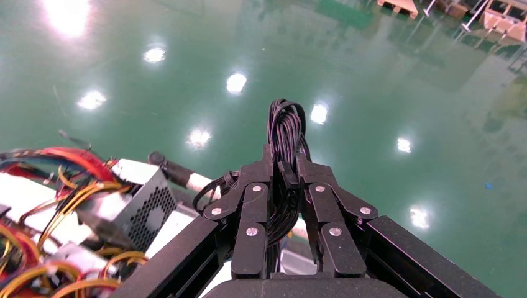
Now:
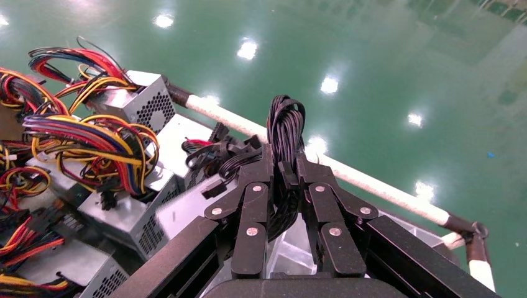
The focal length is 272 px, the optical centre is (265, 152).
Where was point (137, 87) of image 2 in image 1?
[128, 185]
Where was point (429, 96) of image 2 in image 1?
[417, 126]
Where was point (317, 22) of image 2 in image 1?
[304, 56]
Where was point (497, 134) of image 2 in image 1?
[485, 162]
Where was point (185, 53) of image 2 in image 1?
[174, 91]
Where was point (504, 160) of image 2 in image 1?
[495, 188]
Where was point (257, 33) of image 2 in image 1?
[245, 71]
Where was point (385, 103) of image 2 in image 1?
[376, 135]
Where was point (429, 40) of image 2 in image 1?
[411, 70]
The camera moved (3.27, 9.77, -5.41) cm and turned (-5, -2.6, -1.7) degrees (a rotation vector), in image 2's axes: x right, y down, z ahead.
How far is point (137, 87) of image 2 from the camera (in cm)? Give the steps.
Same point in image 1: (128, 185)
Lens distortion: small
Corrected for the turn = (128, 185) rotated by (5, 2.6, 1.7) degrees = (143, 157)
Parallax in y = 157 − 87 = 70 px
Pixels from centre = 157 − 152 = 5 px
Depth = (focal length × move down − pixels from centre × move ahead) ÷ parallax = (272 × 9.77 − 5 × (-5.41)) ÷ 70 = (2657.44 − (-27.05)) ÷ 70 = 2684.49 ÷ 70 = 38.3 cm
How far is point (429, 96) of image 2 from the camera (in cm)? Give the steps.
Same point in image 1: (417, 126)
Lens distortion: small
Corrected for the turn = (417, 126) rotated by (5, 2.6, 1.7) degrees = (437, 106)
Parallax in y = 106 − 96 = 10 px
Pixels from centre = 106 − 152 = -46 px
Depth = (focal length × move down − pixels from centre × move ahead) ÷ parallax = (272 × 9.77 − (-46) × (-5.41)) ÷ 10 = (2657.44 − 248.86) ÷ 10 = 2408.58 ÷ 10 = 240.9 cm
